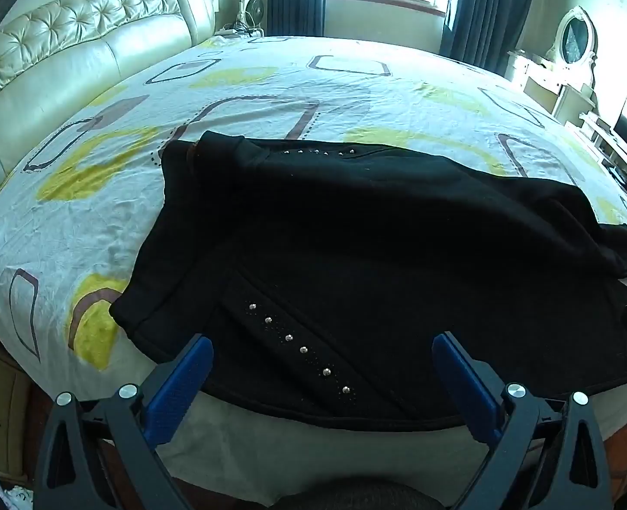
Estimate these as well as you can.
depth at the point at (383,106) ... 20.2 inches
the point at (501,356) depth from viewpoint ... 6.2 inches
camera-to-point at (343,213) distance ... 8.8 inches
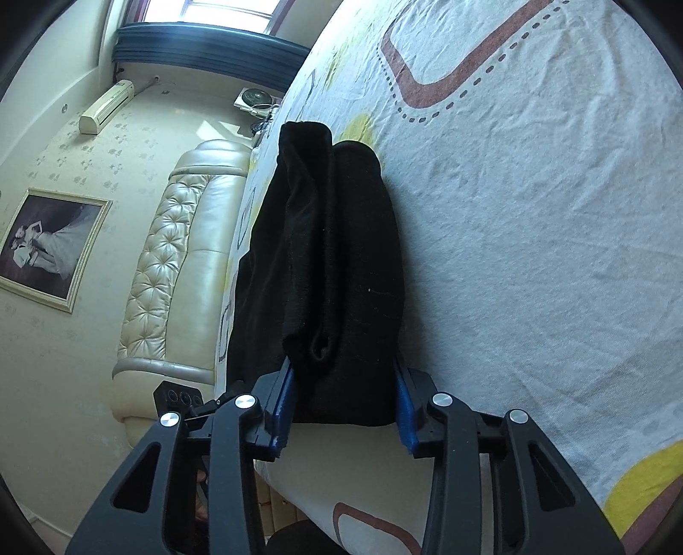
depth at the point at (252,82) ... 75.0 inches
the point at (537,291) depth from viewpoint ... 2.6 inches
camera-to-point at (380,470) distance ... 4.2 inches
